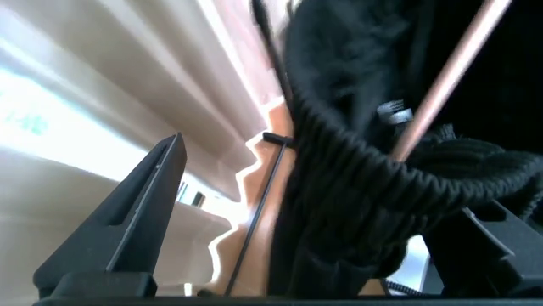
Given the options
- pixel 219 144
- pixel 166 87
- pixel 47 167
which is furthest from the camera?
pixel 219 144

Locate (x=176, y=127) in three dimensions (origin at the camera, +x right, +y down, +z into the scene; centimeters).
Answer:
(-25.4, -7.3, 76.6)

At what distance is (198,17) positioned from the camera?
655mm

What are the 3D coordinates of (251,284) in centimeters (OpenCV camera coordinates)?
(-6.8, 53.9, 114.8)

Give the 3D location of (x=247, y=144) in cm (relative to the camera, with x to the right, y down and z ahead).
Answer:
(-9.2, -4.5, 122.7)

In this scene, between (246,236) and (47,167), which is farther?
(246,236)

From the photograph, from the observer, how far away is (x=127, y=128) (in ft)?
1.849

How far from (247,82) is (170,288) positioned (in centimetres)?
75.3

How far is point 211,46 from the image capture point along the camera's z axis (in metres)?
0.739

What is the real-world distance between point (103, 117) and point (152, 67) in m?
0.160

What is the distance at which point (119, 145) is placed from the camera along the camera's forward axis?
0.571 metres

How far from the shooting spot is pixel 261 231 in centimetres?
121.1

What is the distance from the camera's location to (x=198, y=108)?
2.632 ft

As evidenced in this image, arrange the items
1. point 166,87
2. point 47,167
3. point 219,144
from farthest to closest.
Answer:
point 219,144
point 166,87
point 47,167

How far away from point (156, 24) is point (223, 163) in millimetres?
624

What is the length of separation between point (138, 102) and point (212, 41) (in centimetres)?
26.0

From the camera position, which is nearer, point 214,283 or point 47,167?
point 47,167

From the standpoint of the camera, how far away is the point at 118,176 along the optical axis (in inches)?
23.48

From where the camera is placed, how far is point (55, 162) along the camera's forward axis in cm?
45.9

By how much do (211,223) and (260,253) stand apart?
26.7cm

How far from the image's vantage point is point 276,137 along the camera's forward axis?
52.45 inches

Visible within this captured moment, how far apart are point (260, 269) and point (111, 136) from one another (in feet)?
2.760

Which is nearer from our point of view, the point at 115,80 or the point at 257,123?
the point at 115,80
